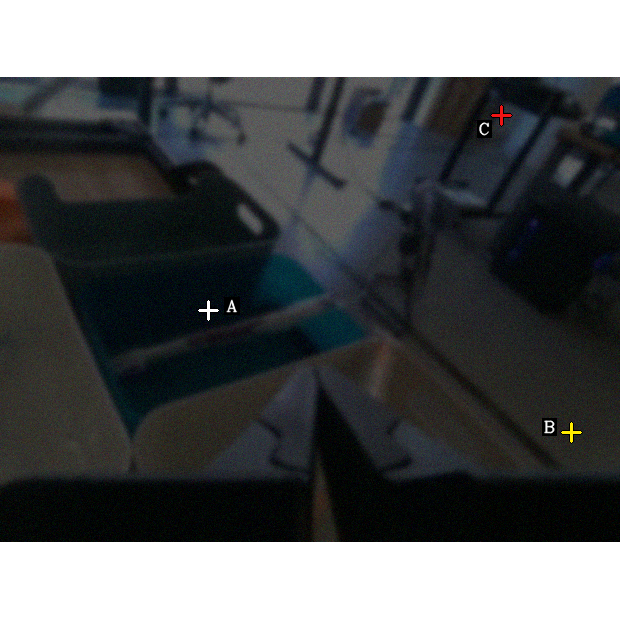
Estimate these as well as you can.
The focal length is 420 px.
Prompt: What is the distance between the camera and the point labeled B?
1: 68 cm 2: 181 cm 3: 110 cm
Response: 2

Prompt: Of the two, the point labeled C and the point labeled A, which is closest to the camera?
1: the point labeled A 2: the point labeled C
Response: 1

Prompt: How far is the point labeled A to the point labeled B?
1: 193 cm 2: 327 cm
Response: 1

